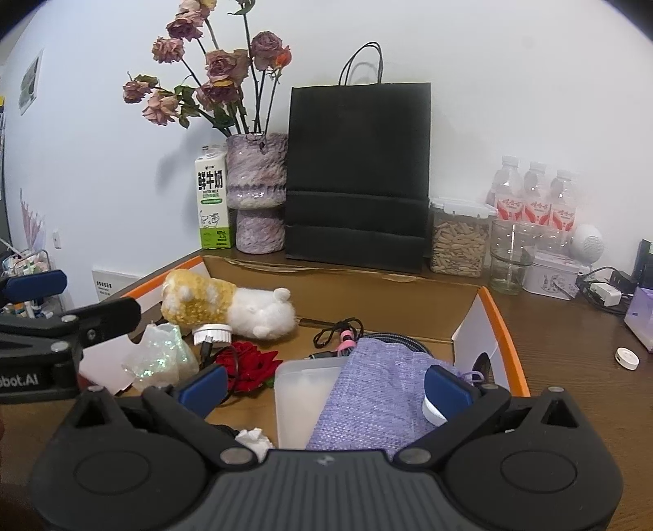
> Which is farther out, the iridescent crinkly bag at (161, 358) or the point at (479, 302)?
the point at (479, 302)
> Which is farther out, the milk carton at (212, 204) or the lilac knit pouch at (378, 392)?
the milk carton
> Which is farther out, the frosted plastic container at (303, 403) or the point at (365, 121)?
the point at (365, 121)
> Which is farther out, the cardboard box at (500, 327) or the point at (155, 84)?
the point at (155, 84)
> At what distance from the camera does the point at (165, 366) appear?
200 millimeters
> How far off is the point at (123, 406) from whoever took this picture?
73 millimeters
